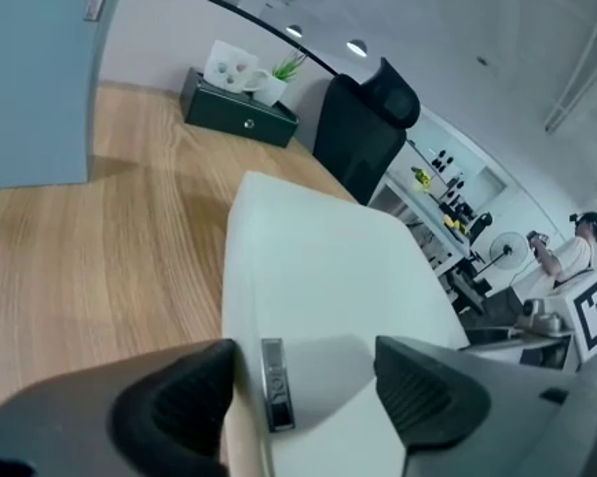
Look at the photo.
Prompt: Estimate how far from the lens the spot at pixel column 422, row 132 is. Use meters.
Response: It's 4.735 m away.

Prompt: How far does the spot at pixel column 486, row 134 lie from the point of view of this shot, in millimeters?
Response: Approximately 3253 mm.

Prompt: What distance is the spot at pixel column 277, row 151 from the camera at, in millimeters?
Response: The depth is 447 mm.

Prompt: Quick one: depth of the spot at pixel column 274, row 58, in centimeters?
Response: The camera is 47.0 cm from the spot at pixel column 274, row 58.

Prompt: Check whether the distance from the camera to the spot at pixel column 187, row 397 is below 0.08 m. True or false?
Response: true

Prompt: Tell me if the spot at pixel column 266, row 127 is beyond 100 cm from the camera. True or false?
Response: false

